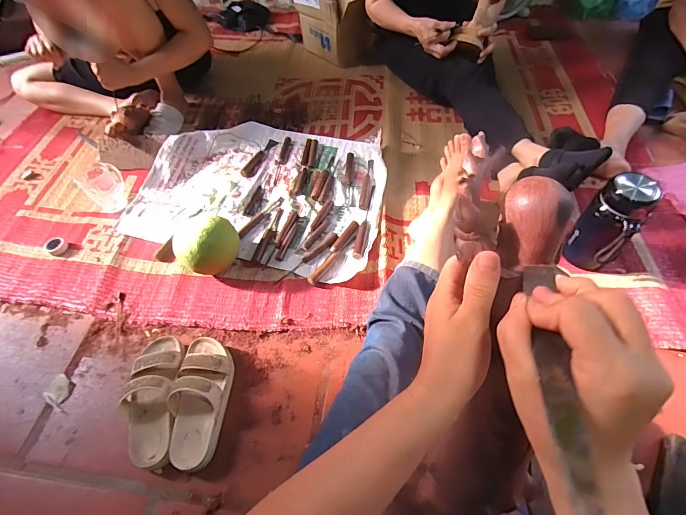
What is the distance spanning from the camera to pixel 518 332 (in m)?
0.227

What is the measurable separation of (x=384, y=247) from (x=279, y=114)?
2.041ft

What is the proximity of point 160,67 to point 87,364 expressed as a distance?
2.700ft

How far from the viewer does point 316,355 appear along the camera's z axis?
0.737 metres

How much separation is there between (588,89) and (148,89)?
137.5 cm

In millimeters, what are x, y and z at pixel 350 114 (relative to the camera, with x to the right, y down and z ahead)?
(25, -457, 1182)

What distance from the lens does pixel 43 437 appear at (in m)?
0.673

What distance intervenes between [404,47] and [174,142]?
818mm

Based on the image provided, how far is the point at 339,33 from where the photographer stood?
4.065ft

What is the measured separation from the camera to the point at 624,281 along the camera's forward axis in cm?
76.9

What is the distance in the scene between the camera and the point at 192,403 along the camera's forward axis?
2.160ft

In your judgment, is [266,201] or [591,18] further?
[591,18]

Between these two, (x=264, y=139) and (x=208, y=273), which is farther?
(x=264, y=139)

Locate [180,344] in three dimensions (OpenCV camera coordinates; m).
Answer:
(-0.326, 0.174, 0.739)

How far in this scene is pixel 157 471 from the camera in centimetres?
62.8

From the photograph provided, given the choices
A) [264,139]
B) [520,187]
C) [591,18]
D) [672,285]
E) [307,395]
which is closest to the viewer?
[520,187]

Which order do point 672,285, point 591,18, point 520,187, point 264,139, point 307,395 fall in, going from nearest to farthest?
point 520,187 → point 307,395 → point 672,285 → point 264,139 → point 591,18

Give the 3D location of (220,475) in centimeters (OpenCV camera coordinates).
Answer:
(-20.8, 36.9, 62.5)

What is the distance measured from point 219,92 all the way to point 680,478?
1481 millimetres

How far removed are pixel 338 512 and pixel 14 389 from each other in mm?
785

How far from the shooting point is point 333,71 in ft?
4.370

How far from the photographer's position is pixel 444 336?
27.6 centimetres

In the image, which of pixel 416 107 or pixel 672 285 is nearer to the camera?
pixel 672 285
